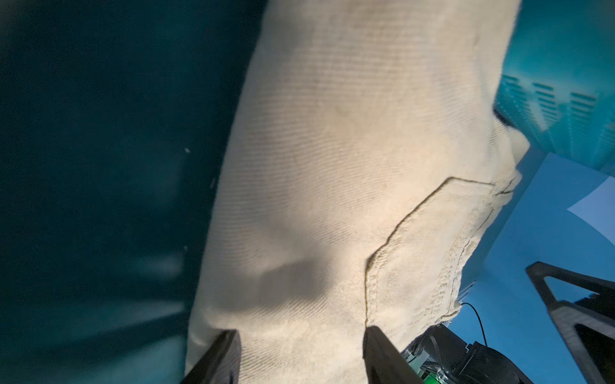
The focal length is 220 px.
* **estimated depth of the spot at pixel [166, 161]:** 6.5cm.
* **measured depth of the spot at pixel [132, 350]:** 8.4cm.
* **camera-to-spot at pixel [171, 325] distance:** 9.0cm.
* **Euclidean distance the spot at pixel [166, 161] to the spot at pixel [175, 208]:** 1.5cm.
